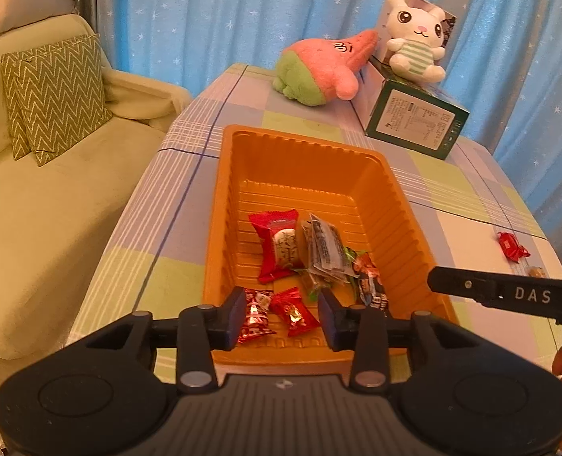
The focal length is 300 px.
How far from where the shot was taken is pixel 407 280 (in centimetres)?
28.0

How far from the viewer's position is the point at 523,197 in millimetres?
804

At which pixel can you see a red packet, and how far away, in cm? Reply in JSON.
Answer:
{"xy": [278, 248], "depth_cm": 27.4}

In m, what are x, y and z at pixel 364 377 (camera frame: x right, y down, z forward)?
(0.019, 0.035, 0.061)

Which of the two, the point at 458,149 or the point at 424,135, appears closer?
the point at 424,135

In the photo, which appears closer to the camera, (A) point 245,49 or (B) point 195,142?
(B) point 195,142

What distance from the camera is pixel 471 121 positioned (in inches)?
30.57

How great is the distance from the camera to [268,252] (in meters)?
0.284

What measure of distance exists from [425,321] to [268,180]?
31.2 centimetres

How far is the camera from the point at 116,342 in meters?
0.078

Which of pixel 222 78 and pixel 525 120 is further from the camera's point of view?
pixel 525 120

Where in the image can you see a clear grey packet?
[325, 248]

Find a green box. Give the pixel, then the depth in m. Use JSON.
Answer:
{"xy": [414, 125], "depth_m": 0.520}

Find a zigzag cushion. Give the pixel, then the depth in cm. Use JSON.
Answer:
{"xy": [52, 97], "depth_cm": 67.8}

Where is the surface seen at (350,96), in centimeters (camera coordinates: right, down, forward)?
(13.1, -24.5, 50.9)

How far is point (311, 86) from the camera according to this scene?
0.527 m

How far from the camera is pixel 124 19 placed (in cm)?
86.7

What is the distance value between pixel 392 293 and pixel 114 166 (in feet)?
2.849

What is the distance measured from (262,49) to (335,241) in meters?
0.793

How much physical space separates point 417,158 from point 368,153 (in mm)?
233

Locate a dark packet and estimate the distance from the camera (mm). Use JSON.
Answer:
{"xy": [370, 284], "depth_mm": 279}

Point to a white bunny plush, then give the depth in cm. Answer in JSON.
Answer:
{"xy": [414, 34], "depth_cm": 42.9}

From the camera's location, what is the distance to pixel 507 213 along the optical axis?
0.504 m
